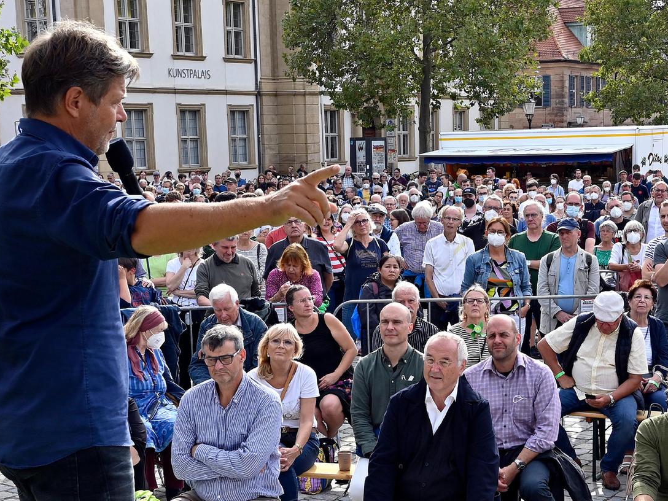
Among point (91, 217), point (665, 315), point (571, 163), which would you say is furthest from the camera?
point (571, 163)

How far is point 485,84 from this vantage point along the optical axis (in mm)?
31645

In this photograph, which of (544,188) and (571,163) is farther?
(571,163)

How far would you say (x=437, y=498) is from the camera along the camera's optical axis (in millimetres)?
5492

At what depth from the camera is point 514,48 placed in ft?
105

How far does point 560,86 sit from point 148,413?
2247 inches

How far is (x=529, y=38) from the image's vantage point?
32.7 meters

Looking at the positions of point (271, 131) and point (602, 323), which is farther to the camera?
point (271, 131)

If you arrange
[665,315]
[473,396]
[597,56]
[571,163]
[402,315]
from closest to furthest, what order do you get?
1. [473,396]
2. [402,315]
3. [665,315]
4. [571,163]
5. [597,56]

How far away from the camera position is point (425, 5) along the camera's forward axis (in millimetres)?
31064

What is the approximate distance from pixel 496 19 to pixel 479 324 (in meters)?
24.7

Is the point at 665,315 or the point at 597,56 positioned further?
the point at 597,56

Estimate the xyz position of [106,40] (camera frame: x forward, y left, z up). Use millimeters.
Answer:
(2077, 482, 444)

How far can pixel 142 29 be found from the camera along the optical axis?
32012 millimetres

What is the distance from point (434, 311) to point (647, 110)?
3817cm

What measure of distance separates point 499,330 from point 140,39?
2747cm

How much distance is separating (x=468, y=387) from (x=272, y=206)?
3.90 m

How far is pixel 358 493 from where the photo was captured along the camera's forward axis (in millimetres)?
6127

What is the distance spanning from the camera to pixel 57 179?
190cm

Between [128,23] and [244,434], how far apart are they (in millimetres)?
27776

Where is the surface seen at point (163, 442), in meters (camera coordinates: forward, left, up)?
(7.15, 1.24, -1.40)

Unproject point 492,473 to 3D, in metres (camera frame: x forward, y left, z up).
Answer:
(5.41, -0.87, -1.22)

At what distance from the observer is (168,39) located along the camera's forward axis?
32780 millimetres
